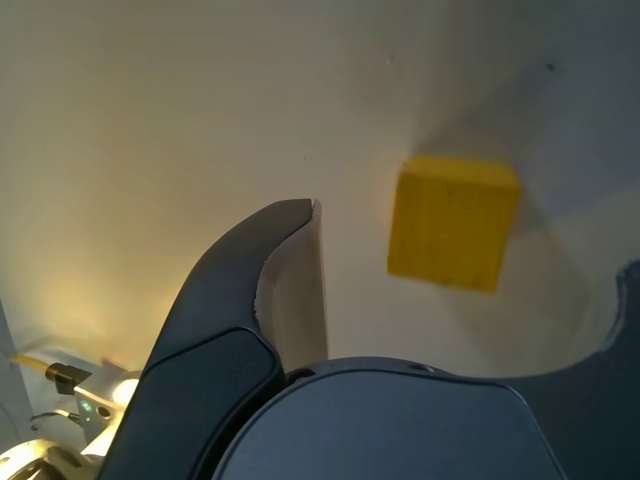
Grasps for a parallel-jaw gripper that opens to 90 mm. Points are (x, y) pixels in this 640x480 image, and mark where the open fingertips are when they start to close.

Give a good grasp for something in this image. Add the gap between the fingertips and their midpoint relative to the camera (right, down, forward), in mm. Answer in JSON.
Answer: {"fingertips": [[376, 195], [530, 223]], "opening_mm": 62, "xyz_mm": [55, -13, 162]}

